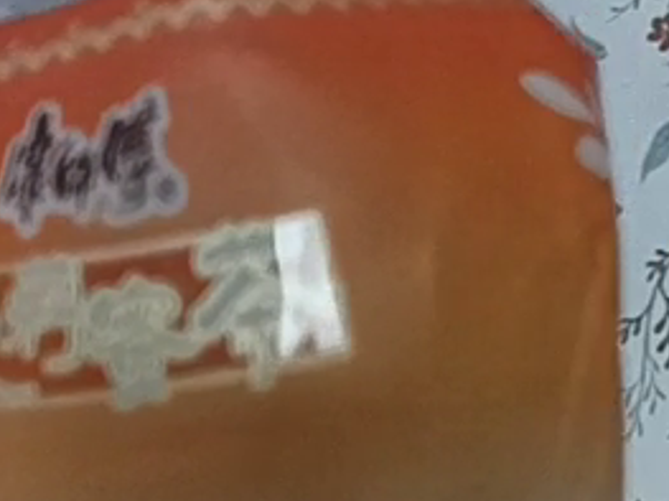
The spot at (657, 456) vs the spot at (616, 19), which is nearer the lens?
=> The spot at (657, 456)
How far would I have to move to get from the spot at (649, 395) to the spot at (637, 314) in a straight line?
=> 3.3 centimetres
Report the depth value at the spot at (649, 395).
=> 30.5 centimetres
